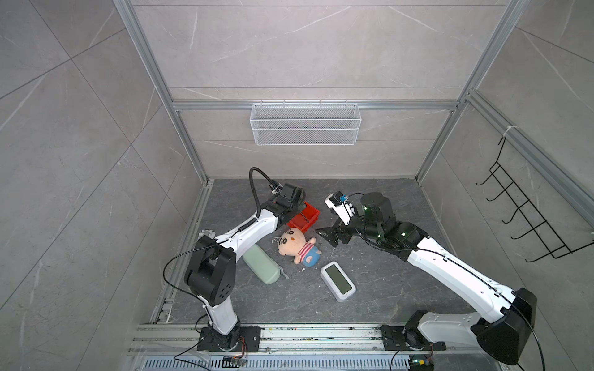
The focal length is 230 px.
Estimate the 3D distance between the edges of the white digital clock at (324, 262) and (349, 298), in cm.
15.2
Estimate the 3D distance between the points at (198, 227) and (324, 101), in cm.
79.0
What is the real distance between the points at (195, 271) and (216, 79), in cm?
73.3
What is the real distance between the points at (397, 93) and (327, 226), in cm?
63.0
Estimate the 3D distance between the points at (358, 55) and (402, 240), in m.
0.677
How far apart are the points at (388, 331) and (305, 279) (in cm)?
32.8
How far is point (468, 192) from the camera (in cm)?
94.4
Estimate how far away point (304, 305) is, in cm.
82.4
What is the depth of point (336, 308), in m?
0.816
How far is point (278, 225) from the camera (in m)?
0.650
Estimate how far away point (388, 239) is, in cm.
53.6
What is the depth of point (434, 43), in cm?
79.2
